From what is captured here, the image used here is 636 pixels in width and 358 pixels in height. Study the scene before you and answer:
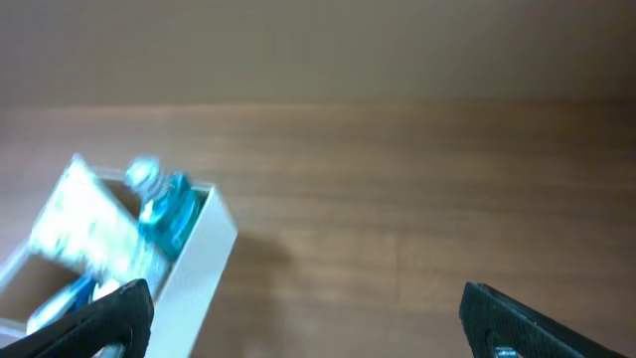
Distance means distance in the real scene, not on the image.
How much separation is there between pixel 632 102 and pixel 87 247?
2.684ft

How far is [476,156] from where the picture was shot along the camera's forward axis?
506 millimetres

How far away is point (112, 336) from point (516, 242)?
45.6 centimetres

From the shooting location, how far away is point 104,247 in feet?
0.948

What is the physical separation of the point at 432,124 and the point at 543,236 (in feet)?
0.785

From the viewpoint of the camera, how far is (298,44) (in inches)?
21.45

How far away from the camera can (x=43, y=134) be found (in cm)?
63.8

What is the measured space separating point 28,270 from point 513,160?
0.661 metres

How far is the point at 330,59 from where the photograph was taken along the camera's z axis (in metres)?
0.560

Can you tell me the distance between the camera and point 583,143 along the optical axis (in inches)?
19.82

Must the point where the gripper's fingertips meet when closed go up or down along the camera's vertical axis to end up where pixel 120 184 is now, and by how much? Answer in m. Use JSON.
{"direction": "up", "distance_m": 0.026}

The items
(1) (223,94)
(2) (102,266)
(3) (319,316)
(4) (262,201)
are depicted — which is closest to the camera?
(2) (102,266)

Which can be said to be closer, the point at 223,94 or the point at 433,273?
the point at 433,273

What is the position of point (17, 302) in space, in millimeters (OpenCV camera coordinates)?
(-342, 144, 368)

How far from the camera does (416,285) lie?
0.386 m

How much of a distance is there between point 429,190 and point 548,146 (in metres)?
0.215

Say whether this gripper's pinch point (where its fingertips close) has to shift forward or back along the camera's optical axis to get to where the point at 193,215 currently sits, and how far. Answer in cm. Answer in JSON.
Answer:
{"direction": "forward", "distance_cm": 25.6}

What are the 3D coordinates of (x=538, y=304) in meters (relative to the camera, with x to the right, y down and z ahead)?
(0.252, 0.143, 0.360)

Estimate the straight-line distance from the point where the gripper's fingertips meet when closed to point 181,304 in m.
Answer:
0.277

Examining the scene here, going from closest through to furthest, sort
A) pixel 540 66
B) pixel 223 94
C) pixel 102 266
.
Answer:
pixel 102 266 → pixel 540 66 → pixel 223 94

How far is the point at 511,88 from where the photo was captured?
56.6 centimetres

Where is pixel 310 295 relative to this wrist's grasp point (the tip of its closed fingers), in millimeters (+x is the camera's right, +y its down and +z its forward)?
(-5, 108, 294)

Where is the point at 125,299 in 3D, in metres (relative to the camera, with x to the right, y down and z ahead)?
(-0.047, 0.030, 0.079)

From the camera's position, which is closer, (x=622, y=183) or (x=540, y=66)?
(x=622, y=183)

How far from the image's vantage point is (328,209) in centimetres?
46.6

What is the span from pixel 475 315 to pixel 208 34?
1.915ft

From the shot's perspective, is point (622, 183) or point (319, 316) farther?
point (622, 183)
